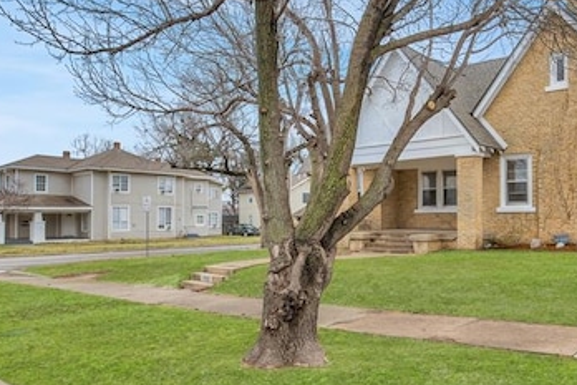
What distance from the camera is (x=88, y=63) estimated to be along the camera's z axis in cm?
857

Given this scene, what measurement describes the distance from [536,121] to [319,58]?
981cm

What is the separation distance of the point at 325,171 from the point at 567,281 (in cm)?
649

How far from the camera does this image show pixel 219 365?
5596 mm

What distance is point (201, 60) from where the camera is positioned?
497 inches

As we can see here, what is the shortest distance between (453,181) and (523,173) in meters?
2.99

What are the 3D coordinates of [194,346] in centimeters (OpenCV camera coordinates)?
(-109, 183, 668)

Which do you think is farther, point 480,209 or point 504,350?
point 480,209

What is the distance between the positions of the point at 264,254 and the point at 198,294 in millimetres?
6540

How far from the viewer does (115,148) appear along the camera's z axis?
51.3 meters

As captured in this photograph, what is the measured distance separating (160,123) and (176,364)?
1749 centimetres

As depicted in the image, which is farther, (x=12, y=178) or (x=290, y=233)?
(x=12, y=178)

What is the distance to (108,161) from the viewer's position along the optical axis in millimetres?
47057

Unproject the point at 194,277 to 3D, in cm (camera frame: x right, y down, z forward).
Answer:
(-229, 215, 1409)

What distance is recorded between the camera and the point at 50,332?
26.9ft

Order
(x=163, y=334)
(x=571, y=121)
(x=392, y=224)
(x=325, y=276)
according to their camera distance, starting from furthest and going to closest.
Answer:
(x=392, y=224)
(x=571, y=121)
(x=163, y=334)
(x=325, y=276)

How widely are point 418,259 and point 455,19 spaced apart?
7829mm

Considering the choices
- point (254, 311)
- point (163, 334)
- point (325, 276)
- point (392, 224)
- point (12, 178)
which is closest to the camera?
point (325, 276)

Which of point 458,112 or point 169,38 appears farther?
point 458,112

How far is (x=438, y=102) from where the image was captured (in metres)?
5.88

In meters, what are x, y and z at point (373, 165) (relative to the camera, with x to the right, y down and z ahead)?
(2.96, -0.92, 18.84)

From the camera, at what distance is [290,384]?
188 inches

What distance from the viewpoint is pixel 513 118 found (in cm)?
1632
